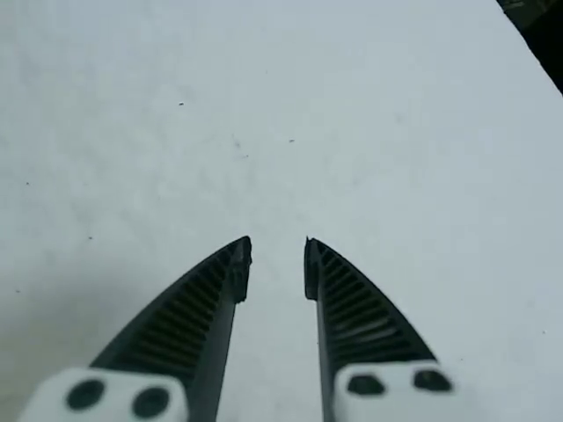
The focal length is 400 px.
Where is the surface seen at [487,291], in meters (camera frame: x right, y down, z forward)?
(0.136, 0.056, 0.259)

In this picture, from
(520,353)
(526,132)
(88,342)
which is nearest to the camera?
(88,342)

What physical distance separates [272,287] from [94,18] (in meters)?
0.18

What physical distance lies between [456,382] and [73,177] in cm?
18.3

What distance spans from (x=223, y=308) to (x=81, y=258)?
0.343ft

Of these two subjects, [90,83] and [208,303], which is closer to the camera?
[208,303]

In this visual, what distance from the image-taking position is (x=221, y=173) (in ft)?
0.73

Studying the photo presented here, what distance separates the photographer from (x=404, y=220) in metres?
0.26

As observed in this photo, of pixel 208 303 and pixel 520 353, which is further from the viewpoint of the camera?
pixel 520 353

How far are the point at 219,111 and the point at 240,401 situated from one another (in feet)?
0.51

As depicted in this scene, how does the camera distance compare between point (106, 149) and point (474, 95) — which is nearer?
point (106, 149)

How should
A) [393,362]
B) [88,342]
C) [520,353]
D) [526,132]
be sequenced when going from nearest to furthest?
1. [393,362]
2. [88,342]
3. [520,353]
4. [526,132]

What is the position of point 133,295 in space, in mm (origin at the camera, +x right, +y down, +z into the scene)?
(-66, 42, 185)

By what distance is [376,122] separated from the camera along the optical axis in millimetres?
277

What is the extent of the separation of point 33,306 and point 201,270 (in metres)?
0.10

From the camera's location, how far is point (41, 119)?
0.650 ft

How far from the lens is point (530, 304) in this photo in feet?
0.88

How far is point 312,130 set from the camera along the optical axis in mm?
256

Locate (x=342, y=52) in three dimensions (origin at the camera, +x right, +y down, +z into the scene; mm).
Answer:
(48, -111, 290)

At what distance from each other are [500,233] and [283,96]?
0.18 metres

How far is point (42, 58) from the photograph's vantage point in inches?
8.23

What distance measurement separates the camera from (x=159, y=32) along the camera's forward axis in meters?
0.24

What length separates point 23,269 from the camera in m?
0.17
